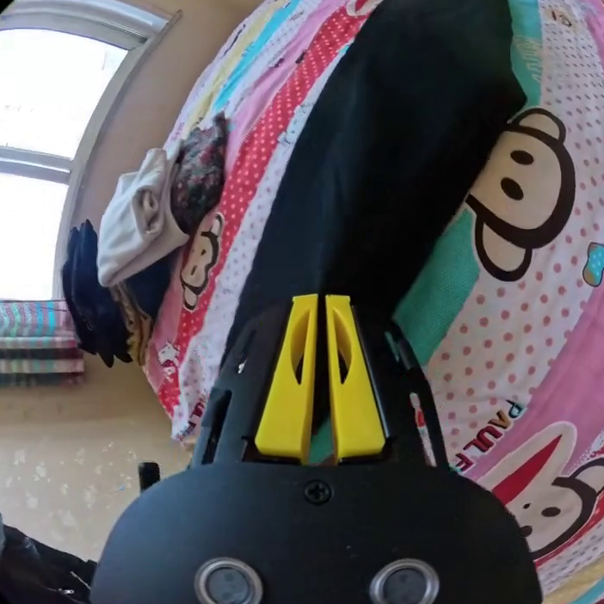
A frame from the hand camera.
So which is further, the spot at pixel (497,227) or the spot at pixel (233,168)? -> The spot at pixel (233,168) is the farther one.
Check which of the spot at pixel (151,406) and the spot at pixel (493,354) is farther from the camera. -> The spot at pixel (151,406), I'd say.
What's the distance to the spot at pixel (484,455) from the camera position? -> Roughly 158 millimetres from the viewpoint.
